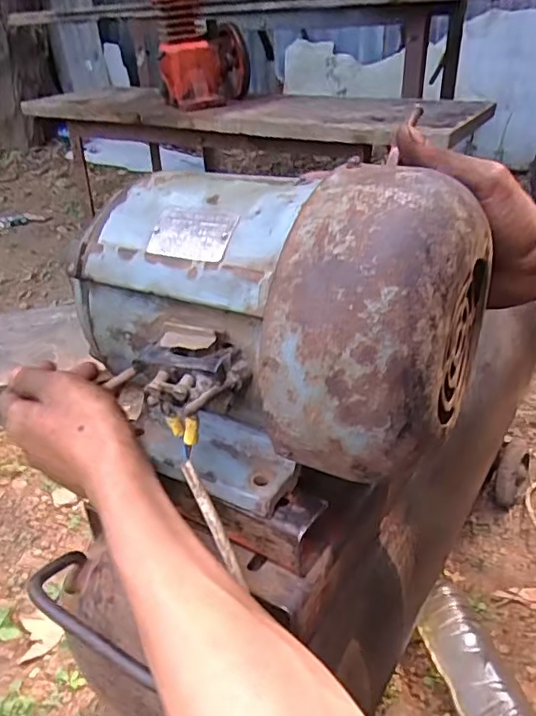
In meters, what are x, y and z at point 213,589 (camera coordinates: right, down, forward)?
(-0.025, 0.105, 0.252)

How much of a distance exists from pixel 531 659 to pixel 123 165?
7.847ft

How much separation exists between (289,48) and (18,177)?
47.46 inches

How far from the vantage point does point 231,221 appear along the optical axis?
29.2 centimetres

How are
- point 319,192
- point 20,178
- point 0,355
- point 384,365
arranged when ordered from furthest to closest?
point 20,178, point 0,355, point 319,192, point 384,365

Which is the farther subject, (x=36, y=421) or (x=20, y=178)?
(x=20, y=178)

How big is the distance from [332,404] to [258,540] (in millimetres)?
122

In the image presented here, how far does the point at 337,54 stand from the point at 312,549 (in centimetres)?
222.8

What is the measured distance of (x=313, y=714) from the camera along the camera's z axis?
0.21m

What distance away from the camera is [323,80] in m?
2.31

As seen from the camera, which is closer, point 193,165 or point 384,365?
point 384,365

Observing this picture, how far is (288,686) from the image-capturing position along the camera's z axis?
0.700ft

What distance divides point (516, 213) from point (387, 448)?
16.3 centimetres

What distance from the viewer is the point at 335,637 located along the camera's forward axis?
0.35 meters

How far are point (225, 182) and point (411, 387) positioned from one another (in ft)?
0.53

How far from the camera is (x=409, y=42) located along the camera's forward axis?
47.35 inches

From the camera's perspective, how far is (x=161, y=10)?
1.08 m

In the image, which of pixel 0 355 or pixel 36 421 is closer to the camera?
pixel 36 421

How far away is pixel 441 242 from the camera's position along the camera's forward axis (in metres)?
0.25

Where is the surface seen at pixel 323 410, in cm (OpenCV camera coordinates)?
(2.5, 2.4, 25.7)

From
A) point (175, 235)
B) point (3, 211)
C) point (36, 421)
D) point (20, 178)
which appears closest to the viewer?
point (175, 235)

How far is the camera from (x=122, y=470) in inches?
11.84

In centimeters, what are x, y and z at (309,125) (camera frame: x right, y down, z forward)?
(7.5, -41.8, 102.9)
